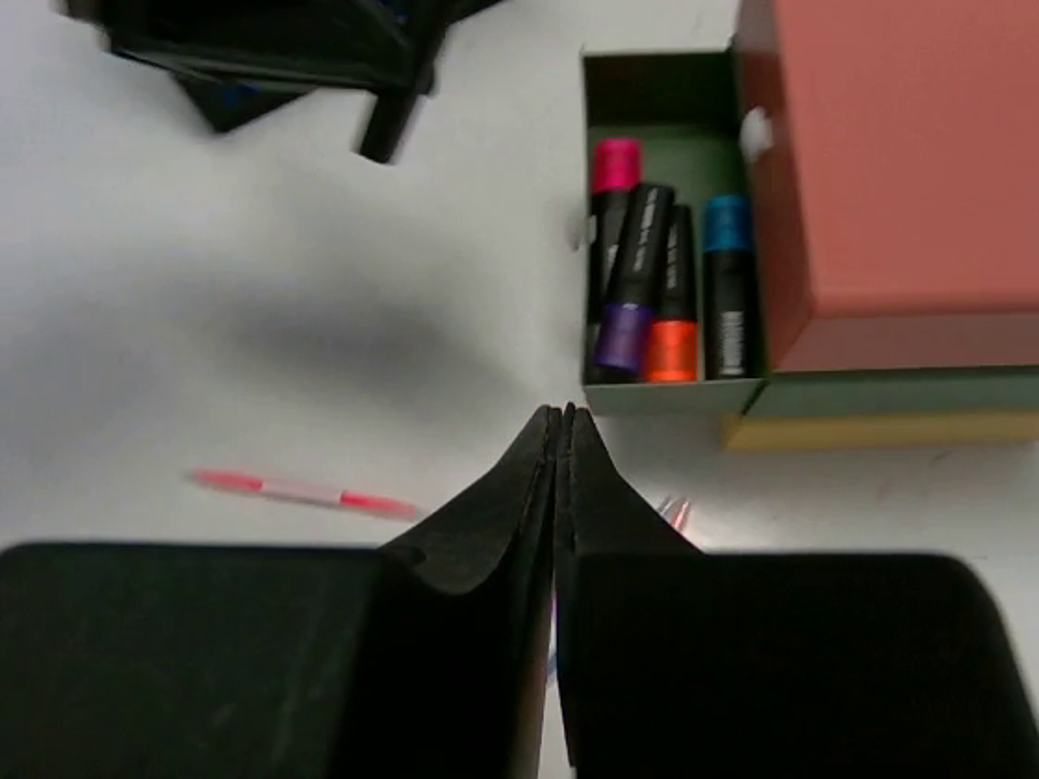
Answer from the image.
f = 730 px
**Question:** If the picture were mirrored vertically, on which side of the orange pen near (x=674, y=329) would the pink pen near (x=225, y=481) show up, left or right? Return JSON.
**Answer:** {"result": "left"}

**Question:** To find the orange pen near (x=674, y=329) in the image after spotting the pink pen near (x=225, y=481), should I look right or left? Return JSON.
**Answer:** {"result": "right"}

